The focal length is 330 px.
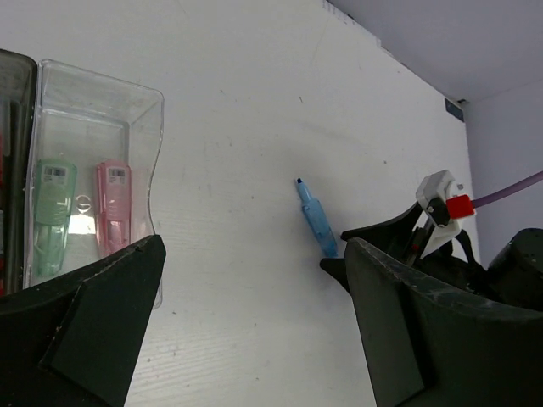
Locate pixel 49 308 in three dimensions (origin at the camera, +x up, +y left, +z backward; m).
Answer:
(-0.023, 0.048, -0.074)

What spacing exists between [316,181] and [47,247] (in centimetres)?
31.2

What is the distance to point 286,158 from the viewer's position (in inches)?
16.40

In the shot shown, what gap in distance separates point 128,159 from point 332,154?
0.284 metres

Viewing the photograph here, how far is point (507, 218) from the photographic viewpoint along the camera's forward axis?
78.8 centimetres

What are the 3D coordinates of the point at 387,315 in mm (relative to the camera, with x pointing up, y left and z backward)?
(-33, -37, -99)

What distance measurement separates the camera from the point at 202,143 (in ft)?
1.124

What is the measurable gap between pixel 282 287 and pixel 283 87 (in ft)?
0.821

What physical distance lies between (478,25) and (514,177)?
1.269 ft

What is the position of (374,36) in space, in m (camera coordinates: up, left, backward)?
(0.315, -0.202, -0.610)

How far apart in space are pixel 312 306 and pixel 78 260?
270 mm

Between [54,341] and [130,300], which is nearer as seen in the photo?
[54,341]

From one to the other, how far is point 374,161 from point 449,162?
0.303m

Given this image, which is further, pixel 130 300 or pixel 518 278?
pixel 518 278

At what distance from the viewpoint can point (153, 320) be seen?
29.0 cm

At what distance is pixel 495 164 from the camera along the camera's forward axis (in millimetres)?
821

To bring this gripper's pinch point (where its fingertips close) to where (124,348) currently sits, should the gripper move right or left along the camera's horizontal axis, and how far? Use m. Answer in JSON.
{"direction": "left", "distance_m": 0.042}

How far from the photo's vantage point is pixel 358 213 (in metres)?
0.498

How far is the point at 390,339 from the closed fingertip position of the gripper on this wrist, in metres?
0.071

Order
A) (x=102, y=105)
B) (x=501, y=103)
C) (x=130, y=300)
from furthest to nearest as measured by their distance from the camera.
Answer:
(x=501, y=103), (x=102, y=105), (x=130, y=300)

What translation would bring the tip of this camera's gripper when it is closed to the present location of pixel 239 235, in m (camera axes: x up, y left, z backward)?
(-0.014, 0.022, -0.208)

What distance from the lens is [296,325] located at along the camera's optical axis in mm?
393

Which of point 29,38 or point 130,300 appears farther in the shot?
point 29,38

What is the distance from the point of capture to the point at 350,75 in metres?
0.530

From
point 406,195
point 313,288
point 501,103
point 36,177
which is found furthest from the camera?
point 501,103

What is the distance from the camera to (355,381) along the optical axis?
44.6cm

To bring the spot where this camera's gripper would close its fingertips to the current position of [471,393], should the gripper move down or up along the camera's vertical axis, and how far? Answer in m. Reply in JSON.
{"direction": "down", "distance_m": 0.020}
